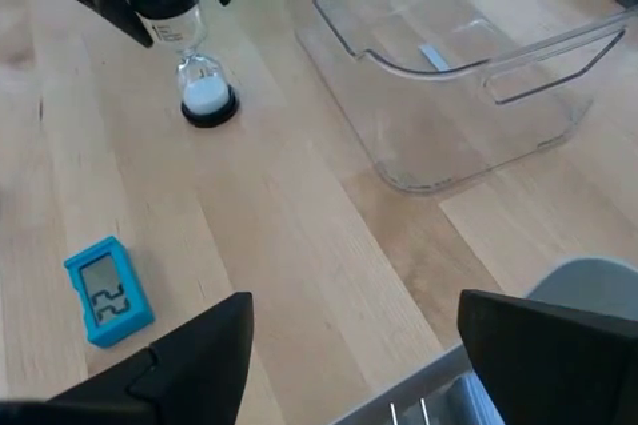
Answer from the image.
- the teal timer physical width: 3.6 cm
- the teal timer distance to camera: 25.6 cm
